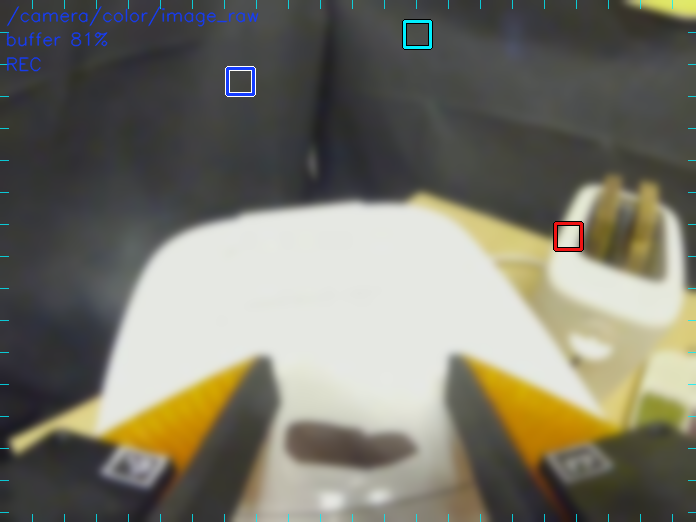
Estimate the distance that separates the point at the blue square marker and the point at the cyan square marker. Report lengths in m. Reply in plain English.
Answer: Approximately 0.365 m.
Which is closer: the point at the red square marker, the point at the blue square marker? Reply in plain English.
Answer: The point at the red square marker is closer to the camera.
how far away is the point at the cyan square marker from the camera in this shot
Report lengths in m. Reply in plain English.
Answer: It's 0.584 m away.
